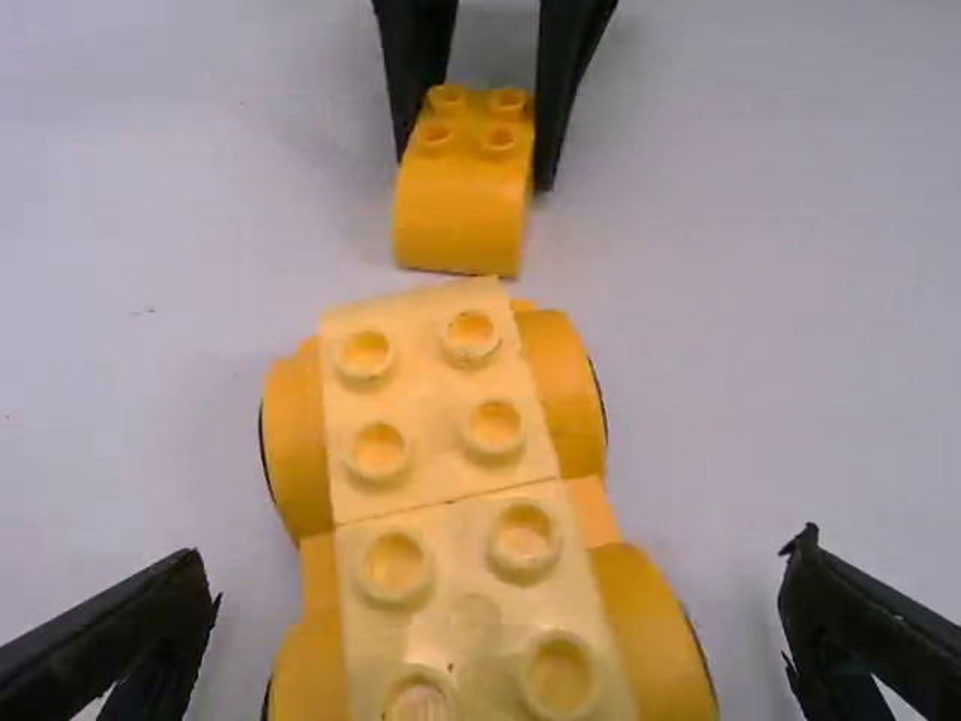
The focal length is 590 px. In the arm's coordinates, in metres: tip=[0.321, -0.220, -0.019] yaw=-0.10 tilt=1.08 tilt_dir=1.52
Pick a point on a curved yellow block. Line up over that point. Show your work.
Curved yellow block: at (556, 352)
Where the gripper would land: (496, 578)
Error right in the image: about 0.012 m
Error up in the image: about 0.034 m
Image right, in the arm's axes = (cos(yaw), sin(yaw)) = (cos(-0.10), sin(-0.10)) = (0.995, -0.100)
Image up, in the arm's axes = (-sin(yaw), cos(yaw)) = (0.100, 0.995)
Move = error right * image right + error up * image up = 0.012 * (0.995, -0.100) + 0.034 * (0.100, 0.995) = (0.015, 0.033) m
Goal = tip + move = (0.321, -0.220) + (0.015, 0.033) = (0.336, -0.187) m
Distance to move = sqrt(0.015^2 + 0.033^2) = 0.036 m
Lined up to begin with (within 0.02 m)? 0.036 >= 0.02, so no
